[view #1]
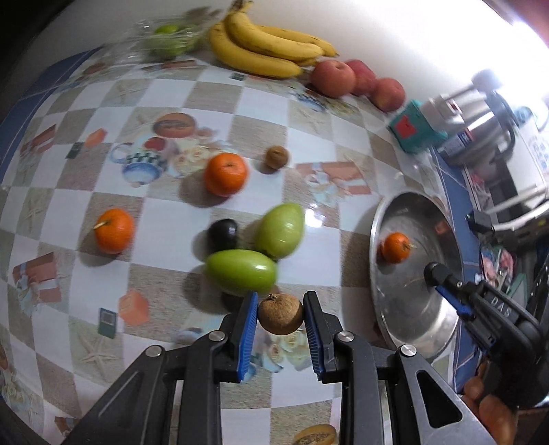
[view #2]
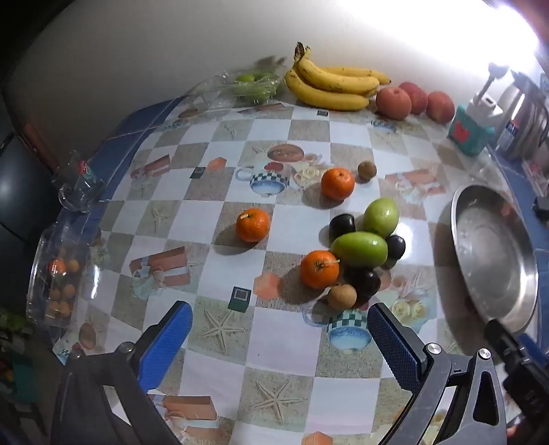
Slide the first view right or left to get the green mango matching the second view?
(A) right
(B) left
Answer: A
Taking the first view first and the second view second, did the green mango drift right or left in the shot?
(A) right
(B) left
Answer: A
